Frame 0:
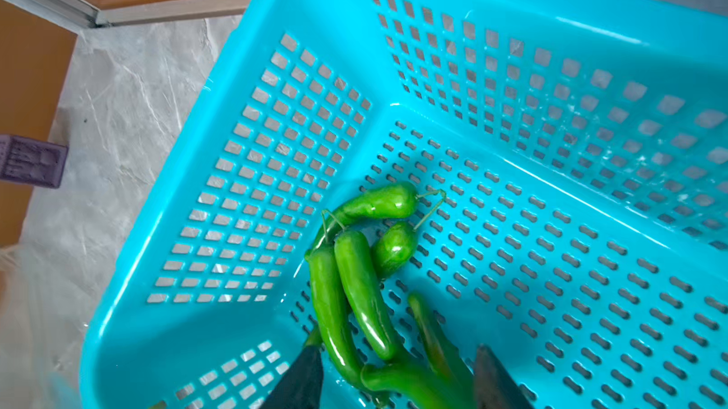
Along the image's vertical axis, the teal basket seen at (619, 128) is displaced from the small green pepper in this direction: up.
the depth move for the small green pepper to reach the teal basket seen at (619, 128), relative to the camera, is closer
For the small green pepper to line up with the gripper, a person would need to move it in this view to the right.
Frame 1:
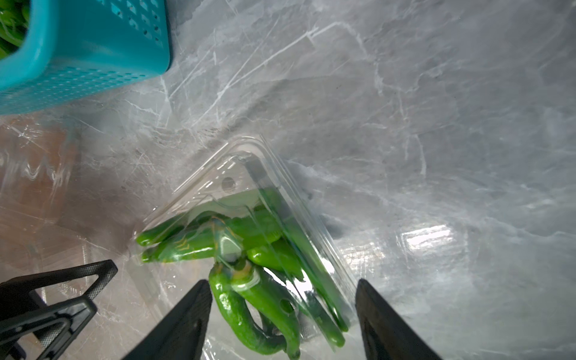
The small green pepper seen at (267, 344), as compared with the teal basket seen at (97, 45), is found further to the right in the image.
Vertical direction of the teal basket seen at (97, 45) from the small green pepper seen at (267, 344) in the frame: up
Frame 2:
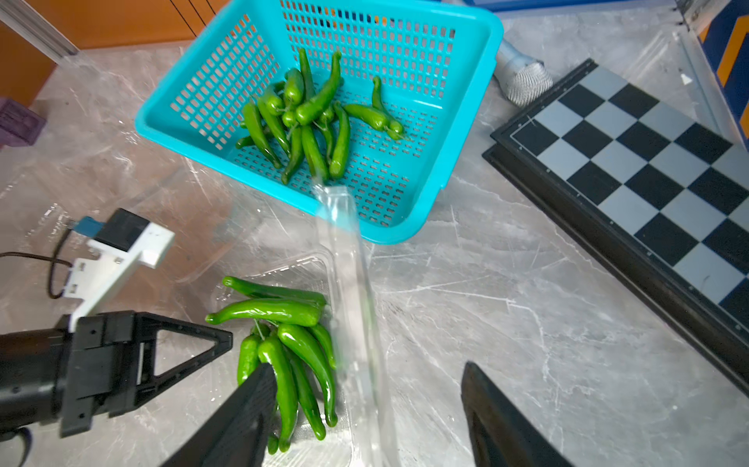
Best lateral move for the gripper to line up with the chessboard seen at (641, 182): right.
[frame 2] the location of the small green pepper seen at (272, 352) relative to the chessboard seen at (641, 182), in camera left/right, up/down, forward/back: 35.5 cm to the left, 14.7 cm down and 1.8 cm back
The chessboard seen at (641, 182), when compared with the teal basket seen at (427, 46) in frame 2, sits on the right.
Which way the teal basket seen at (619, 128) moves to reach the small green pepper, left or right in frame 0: left.
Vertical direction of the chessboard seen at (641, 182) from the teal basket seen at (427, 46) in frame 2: down
